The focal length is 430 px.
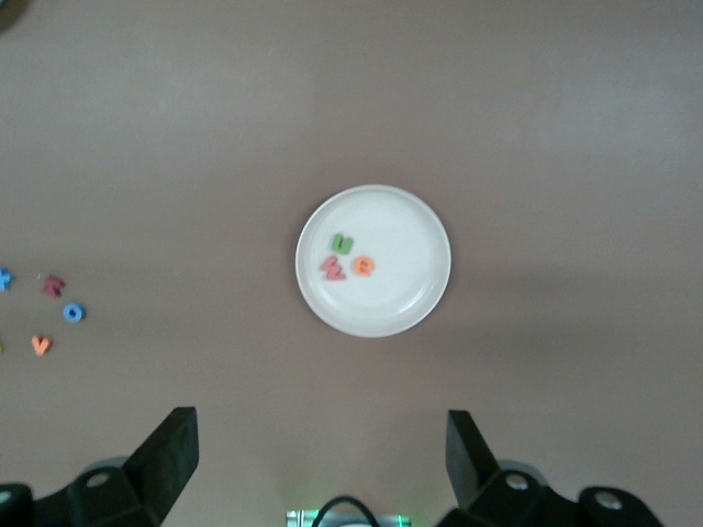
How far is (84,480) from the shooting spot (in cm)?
10.5

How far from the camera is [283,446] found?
634 mm

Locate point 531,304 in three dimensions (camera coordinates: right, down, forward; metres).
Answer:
(0.241, 0.054, 0.577)

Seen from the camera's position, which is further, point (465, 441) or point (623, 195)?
point (623, 195)

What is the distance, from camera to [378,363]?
601 millimetres

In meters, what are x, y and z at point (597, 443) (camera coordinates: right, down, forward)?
(0.359, 0.263, 0.623)

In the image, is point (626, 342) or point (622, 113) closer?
point (622, 113)

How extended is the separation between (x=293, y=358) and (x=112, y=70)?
43.6cm

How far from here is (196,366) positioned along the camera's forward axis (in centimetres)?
60.7

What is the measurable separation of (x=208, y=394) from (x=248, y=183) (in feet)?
1.022

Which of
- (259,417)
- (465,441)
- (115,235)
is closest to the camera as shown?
(465,441)

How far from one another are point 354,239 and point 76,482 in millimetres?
467

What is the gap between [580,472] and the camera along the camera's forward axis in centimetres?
63.5

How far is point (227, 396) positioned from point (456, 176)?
44.5 centimetres

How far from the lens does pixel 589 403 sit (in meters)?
0.609

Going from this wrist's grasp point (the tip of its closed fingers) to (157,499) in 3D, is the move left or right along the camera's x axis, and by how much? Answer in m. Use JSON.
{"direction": "left", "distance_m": 0.045}

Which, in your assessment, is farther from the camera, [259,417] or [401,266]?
[259,417]

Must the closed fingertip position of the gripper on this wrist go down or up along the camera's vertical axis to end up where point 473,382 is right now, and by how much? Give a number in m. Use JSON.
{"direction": "down", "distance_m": 0.108}

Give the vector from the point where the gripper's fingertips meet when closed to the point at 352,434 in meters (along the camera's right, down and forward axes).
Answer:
(0.007, 0.191, 0.464)

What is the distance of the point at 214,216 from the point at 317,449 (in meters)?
0.372

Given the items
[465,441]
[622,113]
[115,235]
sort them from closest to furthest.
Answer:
[465,441]
[622,113]
[115,235]

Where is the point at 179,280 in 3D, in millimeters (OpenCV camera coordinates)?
(-238, 21, 578)

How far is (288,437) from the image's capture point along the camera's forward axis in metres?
0.631

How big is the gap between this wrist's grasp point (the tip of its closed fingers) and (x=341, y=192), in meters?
0.391

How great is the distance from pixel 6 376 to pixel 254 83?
21.70 inches

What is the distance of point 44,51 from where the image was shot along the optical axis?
0.515 metres

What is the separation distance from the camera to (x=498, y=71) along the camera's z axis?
0.512 m
